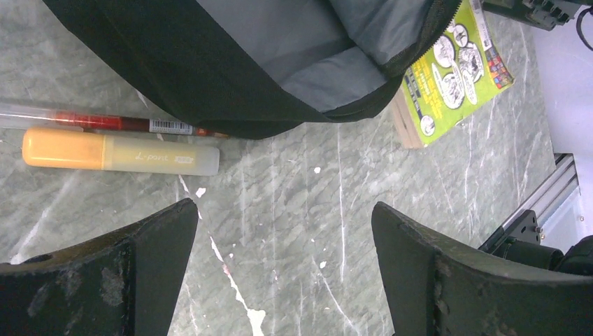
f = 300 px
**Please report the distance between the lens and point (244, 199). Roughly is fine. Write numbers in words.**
two hundred sixty millimetres

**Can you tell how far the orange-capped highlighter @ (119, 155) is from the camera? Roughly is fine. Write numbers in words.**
two hundred millimetres

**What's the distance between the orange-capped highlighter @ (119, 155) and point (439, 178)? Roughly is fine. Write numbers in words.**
three hundred fifty-seven millimetres

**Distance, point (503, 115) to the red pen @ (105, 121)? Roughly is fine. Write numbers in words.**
five hundred twenty-two millimetres

